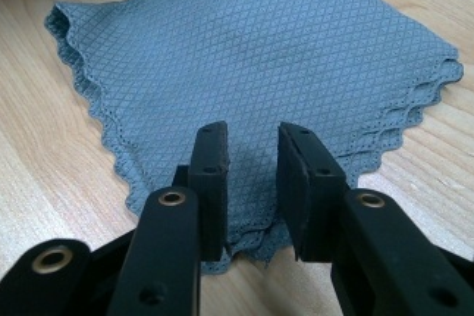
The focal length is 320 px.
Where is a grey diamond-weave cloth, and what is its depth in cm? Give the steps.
Position in the image: (254, 46)
Opposite edges: (115, 153), (411, 19)
Apparent size = √((411 - 115)² + (153 - 19)²) = 325 px
Physical size ≈ 12.5 cm
Distance from the camera = focal length × physical size / apparent size = 320 × 12.5 / 325 = 12.3 cm
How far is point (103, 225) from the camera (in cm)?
10.8
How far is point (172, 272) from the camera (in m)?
0.050
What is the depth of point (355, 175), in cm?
10.0
